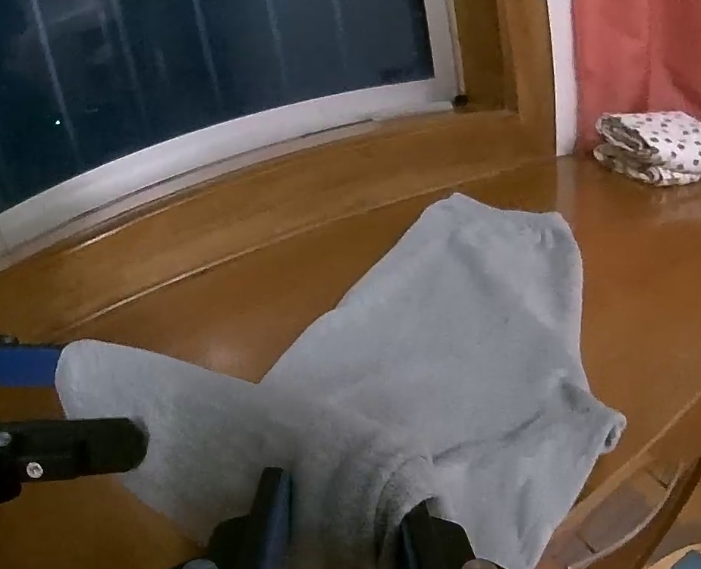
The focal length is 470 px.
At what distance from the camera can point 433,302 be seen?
1.070 ft

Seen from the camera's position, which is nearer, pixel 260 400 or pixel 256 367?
pixel 260 400

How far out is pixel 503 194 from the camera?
537 millimetres

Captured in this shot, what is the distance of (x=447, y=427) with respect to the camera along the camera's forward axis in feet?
0.73

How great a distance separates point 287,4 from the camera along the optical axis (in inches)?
19.90

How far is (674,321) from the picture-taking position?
281 millimetres

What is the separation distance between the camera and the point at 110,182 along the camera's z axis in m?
0.48

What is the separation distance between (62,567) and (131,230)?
12.95 inches

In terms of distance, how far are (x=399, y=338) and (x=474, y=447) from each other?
4.14 inches

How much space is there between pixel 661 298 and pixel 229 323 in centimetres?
35.1

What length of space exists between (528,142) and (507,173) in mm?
64

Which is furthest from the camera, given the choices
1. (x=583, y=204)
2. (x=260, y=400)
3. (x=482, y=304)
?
(x=583, y=204)

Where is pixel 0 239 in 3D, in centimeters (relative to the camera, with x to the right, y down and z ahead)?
(-40.3, -7.1, 42.7)

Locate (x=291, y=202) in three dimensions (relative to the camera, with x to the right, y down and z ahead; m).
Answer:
(-0.063, -0.090, 0.497)

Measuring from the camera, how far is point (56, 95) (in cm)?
42.4

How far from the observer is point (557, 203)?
0.50 meters

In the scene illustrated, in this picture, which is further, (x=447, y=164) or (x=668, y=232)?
(x=447, y=164)
